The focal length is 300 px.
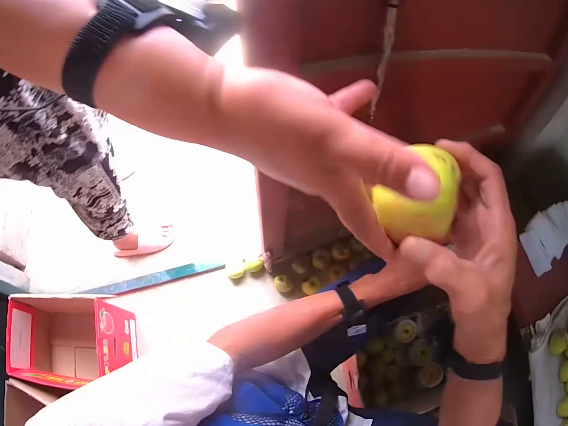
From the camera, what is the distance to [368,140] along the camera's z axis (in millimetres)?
122

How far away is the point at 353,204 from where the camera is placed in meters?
0.17

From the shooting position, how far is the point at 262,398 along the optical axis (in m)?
0.35

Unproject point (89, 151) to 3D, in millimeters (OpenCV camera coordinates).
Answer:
(-362, -112, 461)

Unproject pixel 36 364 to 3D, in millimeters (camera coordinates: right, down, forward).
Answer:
(-846, 559, 663)

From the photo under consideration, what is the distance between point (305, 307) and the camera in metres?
0.40

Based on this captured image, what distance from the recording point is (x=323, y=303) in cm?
40.8

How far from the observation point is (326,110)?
0.12 metres

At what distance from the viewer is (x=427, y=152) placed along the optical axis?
17.5cm

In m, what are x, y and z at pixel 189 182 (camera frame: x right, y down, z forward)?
(-0.365, -0.117, 1.108)

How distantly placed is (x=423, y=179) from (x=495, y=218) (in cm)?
10.8

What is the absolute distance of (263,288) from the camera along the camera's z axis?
0.95 metres

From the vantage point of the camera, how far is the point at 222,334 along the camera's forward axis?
0.38 meters

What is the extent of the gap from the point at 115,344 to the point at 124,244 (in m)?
0.38
